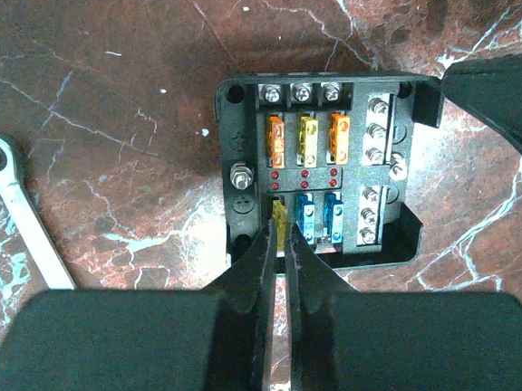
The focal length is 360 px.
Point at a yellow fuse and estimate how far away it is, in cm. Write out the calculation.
Location: (308, 132)
Endpoints: (309, 117), (309, 166)
Size in pixels = 166 - 117 = 49 px
Real size ≈ 1.9 cm
Depth = focal length * real size / size in pixels = 360 * 1.9 / 49 = 14.0 cm
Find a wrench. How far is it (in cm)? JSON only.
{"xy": [5, 152], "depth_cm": 14.4}
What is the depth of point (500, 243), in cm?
20.9
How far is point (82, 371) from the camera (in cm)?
3.0
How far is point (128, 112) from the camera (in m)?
0.15
